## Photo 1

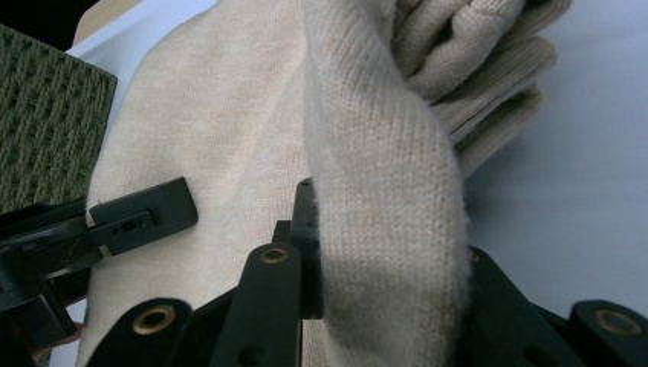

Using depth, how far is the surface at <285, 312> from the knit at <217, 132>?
Approx. 0.122 m
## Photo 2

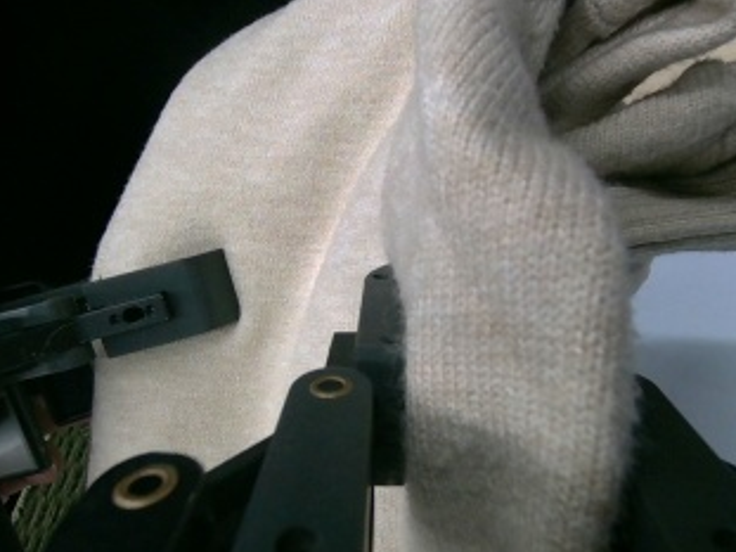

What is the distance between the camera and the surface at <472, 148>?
Approx. 0.064 m
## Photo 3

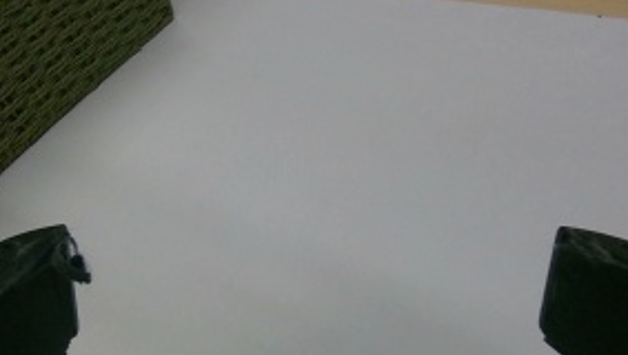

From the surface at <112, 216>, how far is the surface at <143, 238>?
Approx. 0.034 m
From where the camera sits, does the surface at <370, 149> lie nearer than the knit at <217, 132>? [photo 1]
Yes
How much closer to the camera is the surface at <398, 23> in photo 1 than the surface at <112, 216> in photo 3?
0.245 m
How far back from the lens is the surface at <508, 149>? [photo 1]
Approx. 0.134 m
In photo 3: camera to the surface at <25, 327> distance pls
Approx. 0.067 m
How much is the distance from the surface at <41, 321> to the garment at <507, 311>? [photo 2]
Approx. 0.143 m
